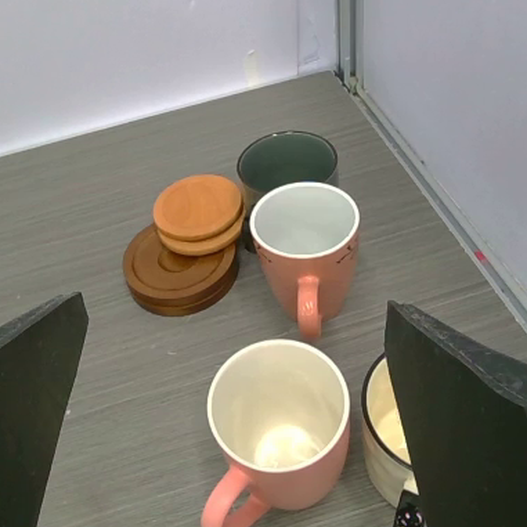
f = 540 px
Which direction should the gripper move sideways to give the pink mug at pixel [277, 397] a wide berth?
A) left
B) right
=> A
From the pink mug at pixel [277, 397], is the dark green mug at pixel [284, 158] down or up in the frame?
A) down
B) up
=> B
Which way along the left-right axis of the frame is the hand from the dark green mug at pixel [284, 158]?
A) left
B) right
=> A
